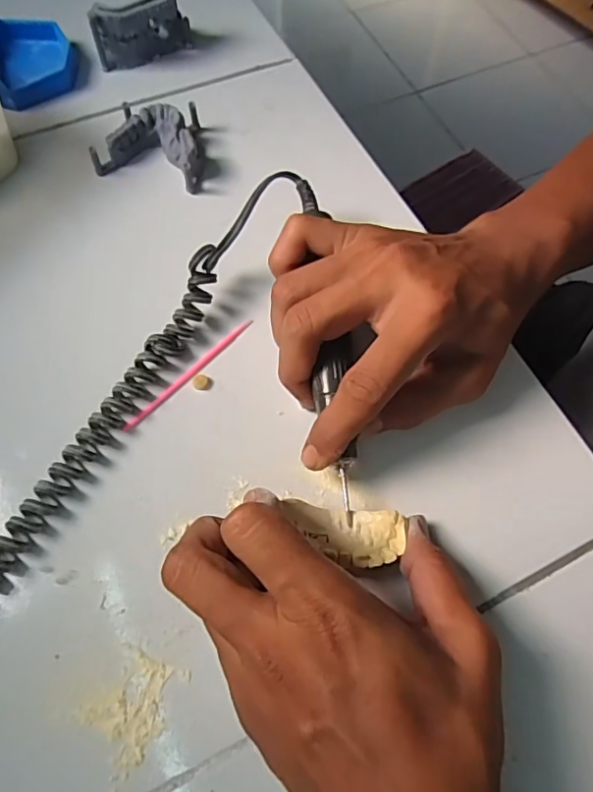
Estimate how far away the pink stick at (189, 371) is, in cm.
31.1
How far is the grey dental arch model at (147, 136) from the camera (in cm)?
37.7
